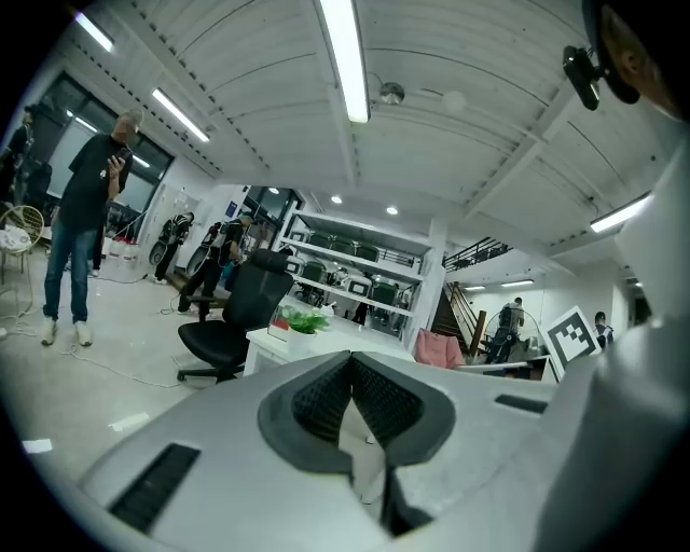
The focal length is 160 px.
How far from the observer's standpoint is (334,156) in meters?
2.172

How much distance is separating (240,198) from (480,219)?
6095 millimetres

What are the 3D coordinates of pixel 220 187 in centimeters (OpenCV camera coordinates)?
(-351.8, -235.5, 348.2)

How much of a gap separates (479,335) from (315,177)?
5.467 metres

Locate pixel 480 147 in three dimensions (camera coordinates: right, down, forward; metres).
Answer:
(1.408, -1.349, 1.192)

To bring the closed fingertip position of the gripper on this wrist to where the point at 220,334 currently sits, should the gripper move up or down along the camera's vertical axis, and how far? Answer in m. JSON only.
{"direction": "down", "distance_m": 0.380}

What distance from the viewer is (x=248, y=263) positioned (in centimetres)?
128.6

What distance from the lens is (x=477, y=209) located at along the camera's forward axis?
194.4 centimetres

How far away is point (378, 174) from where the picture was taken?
2284 mm

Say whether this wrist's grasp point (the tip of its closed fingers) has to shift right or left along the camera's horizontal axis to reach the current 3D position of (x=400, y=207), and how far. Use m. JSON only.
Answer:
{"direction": "right", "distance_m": 0.848}

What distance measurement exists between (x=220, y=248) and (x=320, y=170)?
2077mm

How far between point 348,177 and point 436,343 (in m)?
2.684

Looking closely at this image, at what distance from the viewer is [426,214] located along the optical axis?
2468 mm

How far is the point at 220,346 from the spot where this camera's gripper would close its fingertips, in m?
1.127

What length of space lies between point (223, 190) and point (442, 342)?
6.010 metres

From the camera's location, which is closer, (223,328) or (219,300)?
(223,328)

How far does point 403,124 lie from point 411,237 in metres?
1.279

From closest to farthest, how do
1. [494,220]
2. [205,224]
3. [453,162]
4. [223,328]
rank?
[223,328] → [453,162] → [494,220] → [205,224]

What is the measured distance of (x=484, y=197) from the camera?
165.7 cm

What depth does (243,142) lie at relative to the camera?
6.778ft

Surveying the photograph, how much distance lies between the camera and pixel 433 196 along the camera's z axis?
2342 mm

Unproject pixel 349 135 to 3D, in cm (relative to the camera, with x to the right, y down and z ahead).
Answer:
(1.2, -166.1, 162.3)

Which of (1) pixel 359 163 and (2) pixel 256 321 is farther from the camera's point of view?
(1) pixel 359 163

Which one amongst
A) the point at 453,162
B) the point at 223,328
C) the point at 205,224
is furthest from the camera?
the point at 205,224

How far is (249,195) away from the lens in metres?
4.763

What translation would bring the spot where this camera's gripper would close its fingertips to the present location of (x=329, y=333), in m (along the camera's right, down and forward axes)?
(-0.128, 0.325, 0.860)
